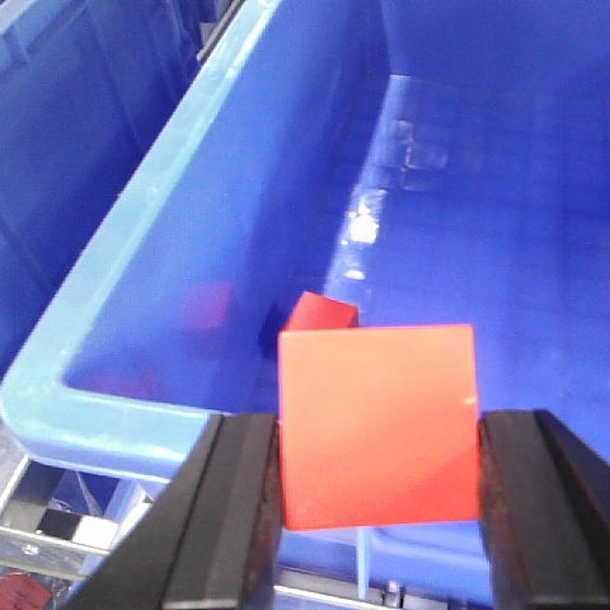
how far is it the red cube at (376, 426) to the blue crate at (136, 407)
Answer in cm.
I get 11.2 centimeters.

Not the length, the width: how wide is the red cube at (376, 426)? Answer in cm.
3.3 centimeters

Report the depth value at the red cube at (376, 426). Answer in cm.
10.5 centimeters, roughly.

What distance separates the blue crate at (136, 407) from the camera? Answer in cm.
Roughly 19.0 centimeters from the viewpoint.

